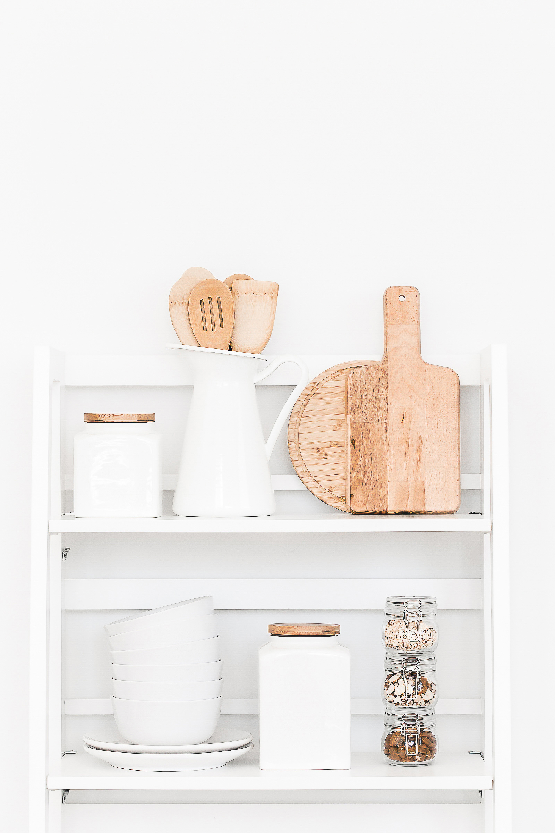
- What's the distance to the white plate at <208, 746> from the camera position? Round it. Spell it out.
- One hundred eighty-four centimetres
- Find the depth of the white square canister with bamboo lid at <304, 699>. Round it. Spell it out.
- One hundred eighty-three centimetres
- Looking at this picture, how long is the white ceramic pitcher? Round it. Spell it out.
- Twenty-five centimetres
- Tell me which is bigger: the white bowl at <166, 635> or the white plate at <208, 746>.
- The white plate
- Looking at the picture, what's the actual width of the white square canister with bamboo lid at <304, 699>? Round it. Spell it out.
- Thirteen centimetres
